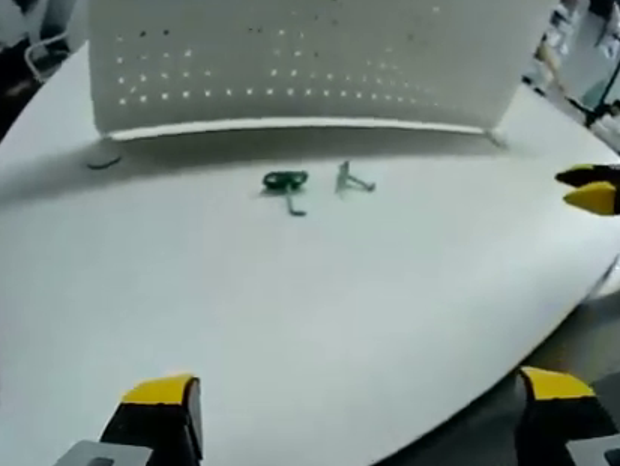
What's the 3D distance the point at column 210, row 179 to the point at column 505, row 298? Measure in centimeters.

Taking depth into account, the point at column 210, row 179 and the point at column 505, row 298 are 31.4 centimeters apart.

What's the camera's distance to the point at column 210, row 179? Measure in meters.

From the lens, the point at column 210, row 179 is about 0.307 meters away.

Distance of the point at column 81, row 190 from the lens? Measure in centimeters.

The point at column 81, row 190 appears at a camera distance of 26.3 centimeters.

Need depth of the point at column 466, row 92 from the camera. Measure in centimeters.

In this image, the depth of the point at column 466, row 92 is roughly 47.2 centimeters.

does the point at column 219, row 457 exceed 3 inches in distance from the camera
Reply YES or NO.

YES

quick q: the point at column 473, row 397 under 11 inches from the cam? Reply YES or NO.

YES

